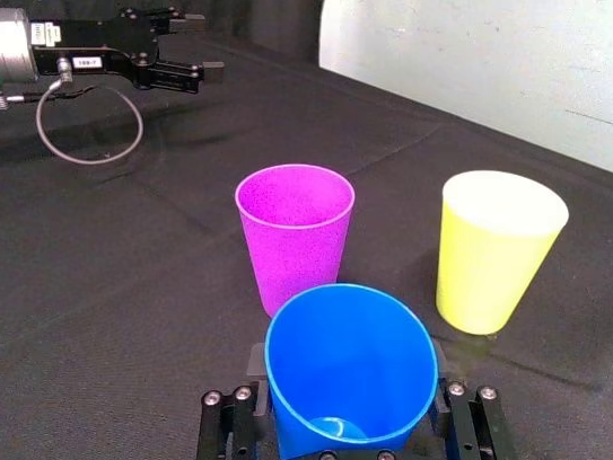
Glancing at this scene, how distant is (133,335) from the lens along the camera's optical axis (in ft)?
0.86

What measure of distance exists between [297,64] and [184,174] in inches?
13.94

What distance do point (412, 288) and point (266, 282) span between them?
10.4 cm

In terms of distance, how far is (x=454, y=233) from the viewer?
23.0 cm

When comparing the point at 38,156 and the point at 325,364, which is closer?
the point at 325,364

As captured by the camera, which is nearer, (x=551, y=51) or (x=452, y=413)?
(x=452, y=413)

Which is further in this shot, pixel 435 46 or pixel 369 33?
pixel 369 33

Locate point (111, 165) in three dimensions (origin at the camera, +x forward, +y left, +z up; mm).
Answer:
(424, 185, 62)

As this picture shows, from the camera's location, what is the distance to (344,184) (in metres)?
0.24

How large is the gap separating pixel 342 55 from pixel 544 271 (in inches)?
31.86

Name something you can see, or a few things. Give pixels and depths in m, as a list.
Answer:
- purple cup (294, 231): 0.212 m
- blue cup (347, 350): 0.183 m
- yellow-green cup (496, 250): 0.216 m

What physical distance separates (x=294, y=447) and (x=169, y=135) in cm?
39.7

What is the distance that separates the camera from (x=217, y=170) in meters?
0.42

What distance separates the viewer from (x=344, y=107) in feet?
1.79

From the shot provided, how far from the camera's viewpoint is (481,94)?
0.77 metres

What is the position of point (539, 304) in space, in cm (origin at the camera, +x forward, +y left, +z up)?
(28.3, -15.0, -4.9)

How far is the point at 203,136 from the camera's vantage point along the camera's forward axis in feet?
1.56

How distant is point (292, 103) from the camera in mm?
554
